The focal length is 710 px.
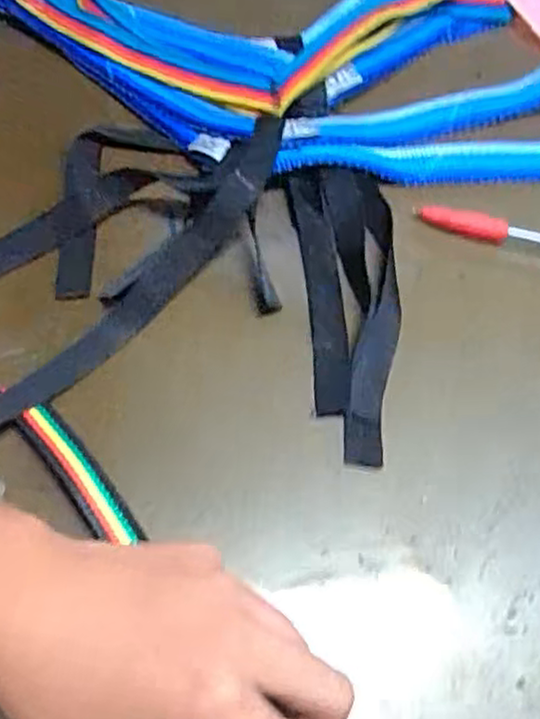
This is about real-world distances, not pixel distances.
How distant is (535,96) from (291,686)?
0.345 metres

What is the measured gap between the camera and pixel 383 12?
0.389m

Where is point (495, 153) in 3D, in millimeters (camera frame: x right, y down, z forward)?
(122, -112, 394)

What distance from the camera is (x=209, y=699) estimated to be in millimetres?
207

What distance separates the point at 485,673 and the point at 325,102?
11.67 inches

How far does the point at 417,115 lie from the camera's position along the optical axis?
1.337ft

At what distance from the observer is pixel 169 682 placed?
0.686 feet

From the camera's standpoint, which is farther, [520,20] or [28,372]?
[520,20]

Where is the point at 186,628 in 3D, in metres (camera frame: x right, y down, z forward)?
(-0.026, 0.082, 0.215)

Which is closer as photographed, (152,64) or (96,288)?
(96,288)

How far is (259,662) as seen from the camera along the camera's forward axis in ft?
0.732

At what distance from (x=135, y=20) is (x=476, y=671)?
378mm

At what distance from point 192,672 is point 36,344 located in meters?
0.176

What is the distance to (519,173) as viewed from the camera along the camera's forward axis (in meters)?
0.398

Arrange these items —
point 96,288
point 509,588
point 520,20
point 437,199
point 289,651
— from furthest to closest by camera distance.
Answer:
point 520,20
point 437,199
point 96,288
point 509,588
point 289,651

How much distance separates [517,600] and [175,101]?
0.304m

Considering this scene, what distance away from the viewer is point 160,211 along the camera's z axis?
1.167 ft

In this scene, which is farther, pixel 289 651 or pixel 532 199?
pixel 532 199

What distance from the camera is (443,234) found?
1.205 feet

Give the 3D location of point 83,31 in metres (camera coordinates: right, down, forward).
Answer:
(-0.107, -0.187, 0.408)

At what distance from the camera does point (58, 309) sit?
0.336 meters

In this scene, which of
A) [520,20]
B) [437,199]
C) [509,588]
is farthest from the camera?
[520,20]

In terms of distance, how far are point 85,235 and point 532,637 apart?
0.267m
